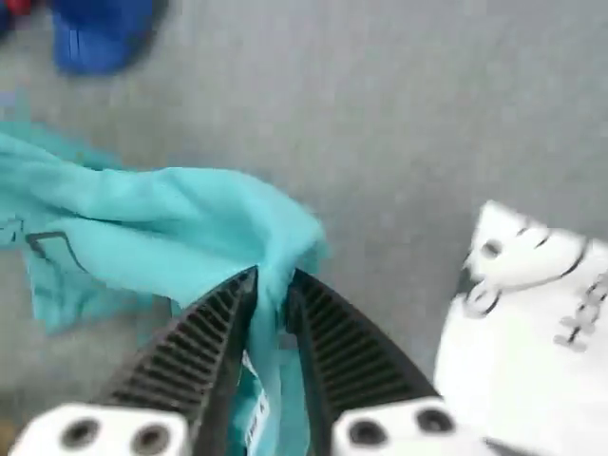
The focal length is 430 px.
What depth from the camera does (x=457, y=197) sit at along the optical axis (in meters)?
0.311

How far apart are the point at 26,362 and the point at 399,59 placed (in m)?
0.345

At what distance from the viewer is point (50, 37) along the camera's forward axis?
33.0 centimetres

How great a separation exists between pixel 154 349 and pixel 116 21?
0.278m

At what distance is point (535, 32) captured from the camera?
0.326 metres

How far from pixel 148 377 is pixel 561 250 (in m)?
0.281

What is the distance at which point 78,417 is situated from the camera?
0.241 feet

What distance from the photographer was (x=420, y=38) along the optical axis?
1.070 ft

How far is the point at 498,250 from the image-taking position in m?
0.288

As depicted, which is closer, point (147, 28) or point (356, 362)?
point (356, 362)

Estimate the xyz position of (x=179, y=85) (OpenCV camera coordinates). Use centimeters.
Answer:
(-9.0, -10.3, 32.5)

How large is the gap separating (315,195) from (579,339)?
0.199m

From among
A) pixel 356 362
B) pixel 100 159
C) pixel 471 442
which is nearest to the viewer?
pixel 471 442

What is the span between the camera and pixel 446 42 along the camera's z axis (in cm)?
32.6

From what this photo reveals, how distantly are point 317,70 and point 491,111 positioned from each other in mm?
132

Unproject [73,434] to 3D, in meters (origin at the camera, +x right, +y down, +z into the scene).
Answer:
(-0.038, 0.036, 0.072)

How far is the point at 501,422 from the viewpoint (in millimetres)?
283

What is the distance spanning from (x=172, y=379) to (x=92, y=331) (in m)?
0.249

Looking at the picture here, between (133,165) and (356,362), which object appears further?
(133,165)

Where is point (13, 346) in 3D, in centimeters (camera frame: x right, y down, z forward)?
(-19.9, 8.7, 30.2)

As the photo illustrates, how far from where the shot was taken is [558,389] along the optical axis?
0.277m

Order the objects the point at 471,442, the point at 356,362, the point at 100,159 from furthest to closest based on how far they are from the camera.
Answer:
the point at 100,159
the point at 356,362
the point at 471,442
